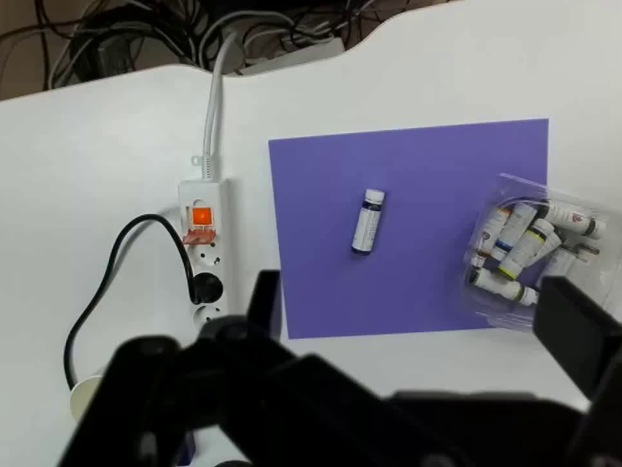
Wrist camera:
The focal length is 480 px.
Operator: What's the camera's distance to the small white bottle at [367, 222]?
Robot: Approx. 56.1 cm
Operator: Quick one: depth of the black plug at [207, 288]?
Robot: Approx. 56.7 cm
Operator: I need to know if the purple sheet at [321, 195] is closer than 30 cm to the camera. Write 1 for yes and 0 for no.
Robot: 0
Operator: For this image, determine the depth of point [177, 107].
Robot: Approx. 56.0 cm
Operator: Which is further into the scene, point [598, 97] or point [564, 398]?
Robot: Point [564, 398]
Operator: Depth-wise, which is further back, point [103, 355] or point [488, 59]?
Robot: Point [103, 355]
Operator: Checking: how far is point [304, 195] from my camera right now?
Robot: Approx. 57.8 cm
